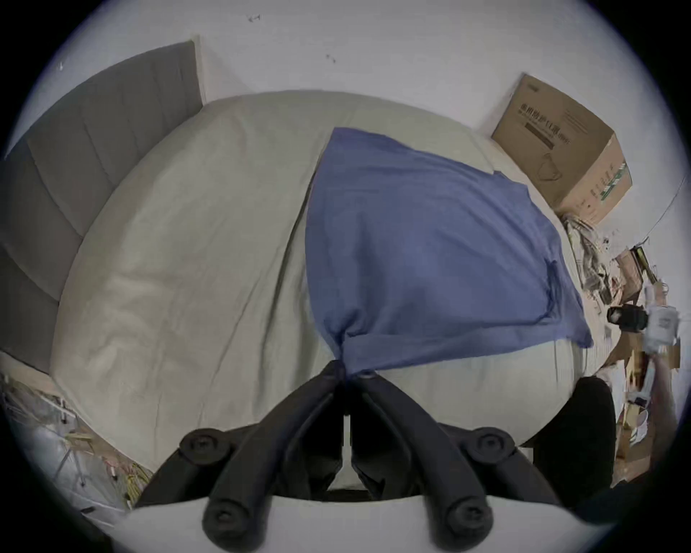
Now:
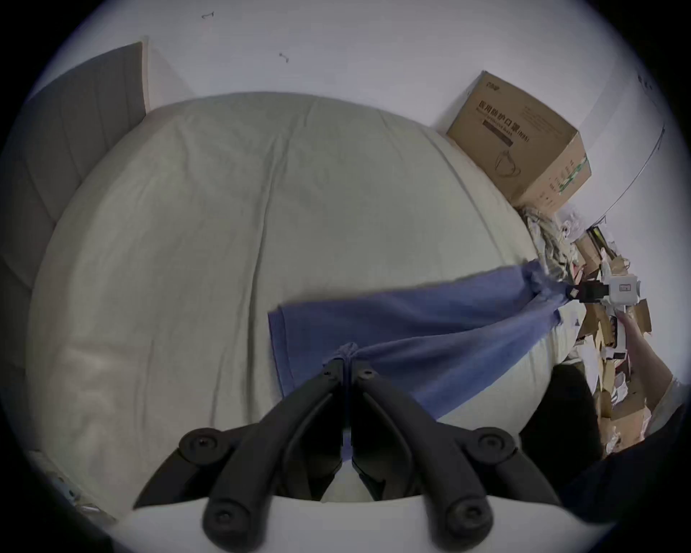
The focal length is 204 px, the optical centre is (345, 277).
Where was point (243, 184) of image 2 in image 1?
[292, 164]
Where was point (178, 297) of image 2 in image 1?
[226, 243]
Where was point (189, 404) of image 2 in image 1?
[213, 327]
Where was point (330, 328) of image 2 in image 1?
[351, 281]
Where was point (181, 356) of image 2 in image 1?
[218, 287]
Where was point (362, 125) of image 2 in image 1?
[406, 123]
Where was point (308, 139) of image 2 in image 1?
[353, 132]
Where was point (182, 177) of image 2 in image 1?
[238, 156]
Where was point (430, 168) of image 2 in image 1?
[469, 165]
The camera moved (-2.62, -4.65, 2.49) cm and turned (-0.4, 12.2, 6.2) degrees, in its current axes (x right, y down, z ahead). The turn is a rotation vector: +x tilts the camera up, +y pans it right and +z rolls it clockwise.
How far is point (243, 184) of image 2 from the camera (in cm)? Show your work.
Match in image 1: (292, 164)
Lens distortion: too large to triangulate
Estimated depth ~ 26.5 cm
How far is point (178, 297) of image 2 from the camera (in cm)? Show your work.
Match in image 1: (226, 243)
Lens distortion: too large to triangulate
Estimated depth ~ 16.7 cm
